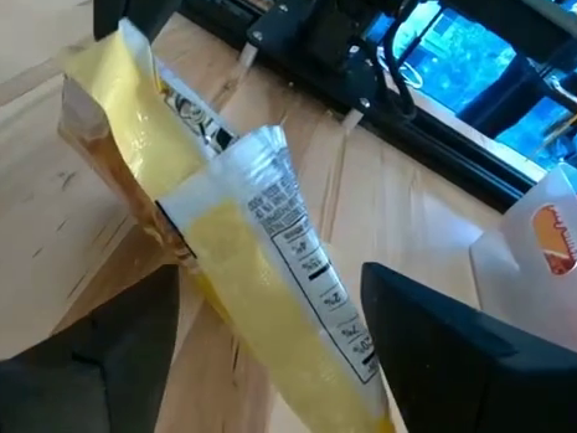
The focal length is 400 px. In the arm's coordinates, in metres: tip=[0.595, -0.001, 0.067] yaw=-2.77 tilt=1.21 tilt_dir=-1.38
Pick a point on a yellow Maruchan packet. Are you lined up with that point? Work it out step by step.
Yellow Maruchan packet: at (204, 183)
Where the gripper would land if lowered vertically: (185, 378)
Error right in the picture ≈ -0.033 m (as if seen from straight overhead; perspective puts the point's pixel right of the landing spot)
Error up in the picture ≈ -0.008 m (as if seen from straight overhead; perspective puts the point's pixel above the landing spot)
Picture right, in the arm's axes = (cos(yaw), sin(yaw)) = (cos(-2.77), sin(-2.77)) = (-0.932, -0.363)
Picture up, in the arm's axes = (-sin(yaw), cos(yaw)) = (0.363, -0.932)
Move = error right * picture right + error up * picture up = -0.033 * (-0.932, -0.363) + (-0.008) * (0.363, -0.932) = (0.028, 0.019) m
New position = tip + move = (0.595, -0.001) + (0.028, 0.019) = (0.623, 0.018) m
Length of the move = sqrt(0.028^2 + 0.019^2) = 0.034 m
Lined up (within 0.02 m)? 0.034 >= 0.02, so no
